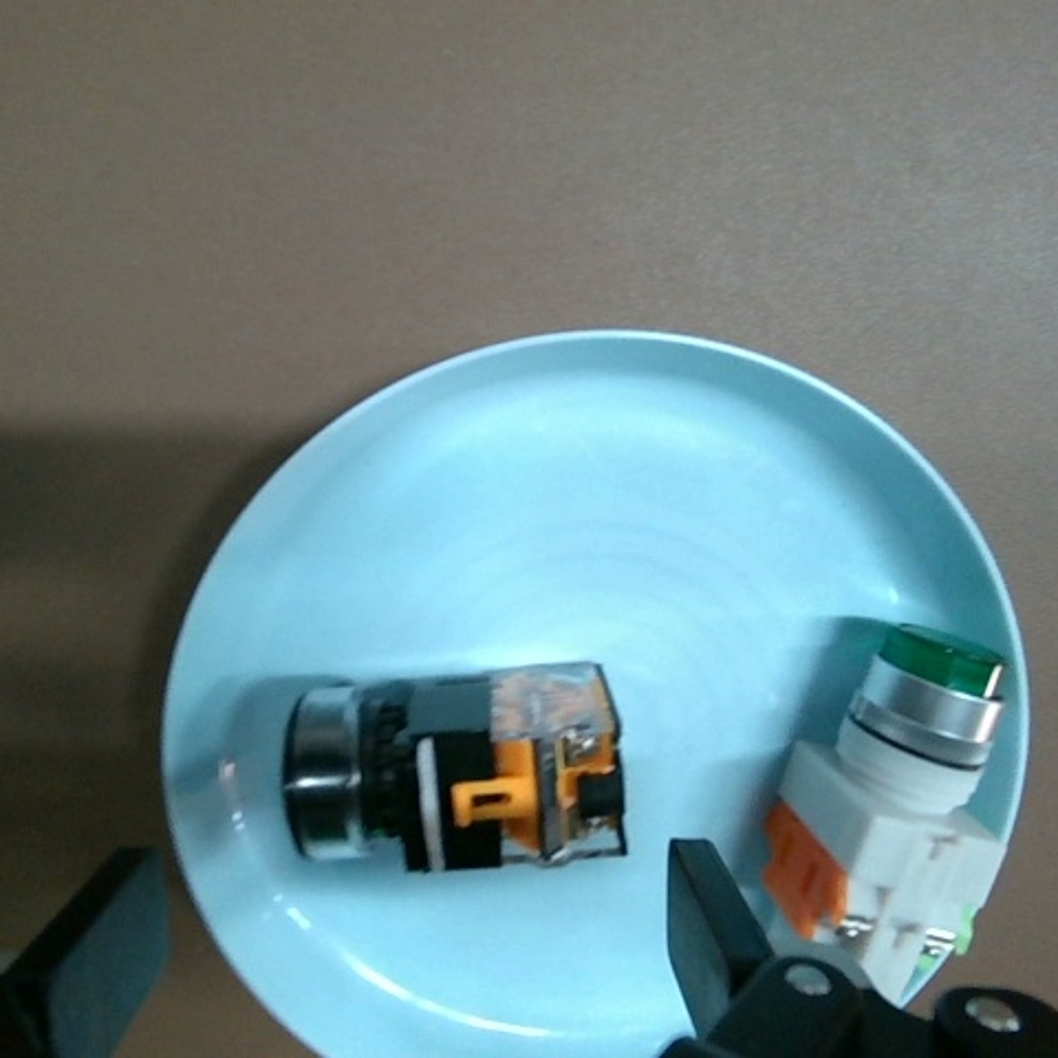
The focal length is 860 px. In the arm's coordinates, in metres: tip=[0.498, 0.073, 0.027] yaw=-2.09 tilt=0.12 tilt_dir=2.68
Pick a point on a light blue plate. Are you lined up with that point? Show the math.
Light blue plate: at (666, 508)
Going straight down, the gripper lands at: (421, 856)
Offset right in the image: about 0.054 m
Offset up in the image: about 0.062 m
Image right, in the arm's axes = (cos(yaw), sin(yaw)) = (cos(-2.09), sin(-2.09)) = (-0.496, -0.868)
Image up, in the arm's axes = (-sin(yaw), cos(yaw)) = (0.868, -0.496)
Move = offset right * image right + offset up * image up = 0.054 * (-0.496, -0.868) + 0.062 * (0.868, -0.496) = (0.027, -0.078) m
Target = tip + move = (0.498, 0.073) + (0.027, -0.078) = (0.525, -0.005) m
Length of the move = sqrt(0.027^2 + (-0.078)^2) = 0.083 m
Lined up (within 0.02 m)? 0.083 >= 0.02, so no
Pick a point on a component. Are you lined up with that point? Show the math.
Component: at (490, 770)
Going straight down, the gripper lands at: (421, 856)
Offset right in the image: about 0.014 m
Offset up in the image: about 0.017 m
Image right, in the arm's axes = (cos(yaw), sin(yaw)) = (cos(-2.09), sin(-2.09)) = (-0.496, -0.868)
Image up, in the arm's axes = (-sin(yaw), cos(yaw)) = (0.868, -0.496)
Move = offset right * image right + offset up * image up = 0.014 * (-0.496, -0.868) + 0.017 * (0.868, -0.496) = (0.008, -0.021) m
Target = tip + move = (0.498, 0.073) + (0.008, -0.021) = (0.506, 0.052) m
Length of the move = sqrt(0.008^2 + (-0.021)^2) = 0.022 m
Lined up (within 0.02 m)? 0.022 >= 0.02, so no
